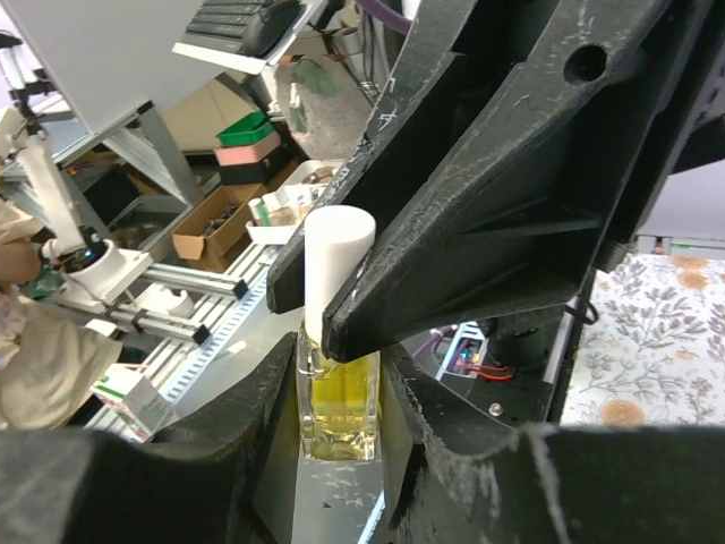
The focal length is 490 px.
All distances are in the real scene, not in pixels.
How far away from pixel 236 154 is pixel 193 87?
35.7 cm

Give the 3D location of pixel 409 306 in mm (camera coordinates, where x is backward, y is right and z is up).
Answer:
(-116, 11, -8)

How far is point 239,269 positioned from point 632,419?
25.73 inches

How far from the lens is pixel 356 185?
0.120 meters

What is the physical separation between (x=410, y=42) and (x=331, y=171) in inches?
36.06

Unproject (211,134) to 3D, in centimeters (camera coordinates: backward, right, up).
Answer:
(-260.2, -81.3, 73.9)

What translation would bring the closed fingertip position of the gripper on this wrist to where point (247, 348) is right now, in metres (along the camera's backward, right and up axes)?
(-0.580, -0.167, -0.095)

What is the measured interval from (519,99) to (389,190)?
0.038 m

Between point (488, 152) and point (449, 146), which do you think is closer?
point (488, 152)

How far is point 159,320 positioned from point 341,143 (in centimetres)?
49.3

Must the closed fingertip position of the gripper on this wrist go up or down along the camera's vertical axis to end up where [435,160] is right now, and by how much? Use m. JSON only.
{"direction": "up", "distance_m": 0.050}

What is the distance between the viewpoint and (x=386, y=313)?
0.367 ft

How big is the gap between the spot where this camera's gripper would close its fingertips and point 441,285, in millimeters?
42

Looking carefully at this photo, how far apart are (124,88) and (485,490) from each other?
7.743 ft

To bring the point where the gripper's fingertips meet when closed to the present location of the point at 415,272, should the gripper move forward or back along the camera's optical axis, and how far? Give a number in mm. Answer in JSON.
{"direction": "back", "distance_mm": 39}

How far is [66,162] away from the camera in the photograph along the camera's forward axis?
6.320 feet

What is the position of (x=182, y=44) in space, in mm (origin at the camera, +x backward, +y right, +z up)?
(-912, -340, 430)

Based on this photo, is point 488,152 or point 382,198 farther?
point 382,198

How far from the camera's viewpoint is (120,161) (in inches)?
102.84

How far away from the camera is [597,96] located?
0.116 m

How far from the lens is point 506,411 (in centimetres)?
53.3

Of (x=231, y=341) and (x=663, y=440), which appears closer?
(x=663, y=440)

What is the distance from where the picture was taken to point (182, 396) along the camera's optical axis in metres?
0.690

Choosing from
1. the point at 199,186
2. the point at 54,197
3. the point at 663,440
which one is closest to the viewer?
the point at 663,440

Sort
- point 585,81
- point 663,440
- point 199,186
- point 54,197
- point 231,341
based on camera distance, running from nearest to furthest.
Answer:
point 663,440 < point 585,81 < point 231,341 < point 54,197 < point 199,186

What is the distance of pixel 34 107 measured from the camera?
8.475 feet

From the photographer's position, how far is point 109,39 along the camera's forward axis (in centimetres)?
191.4
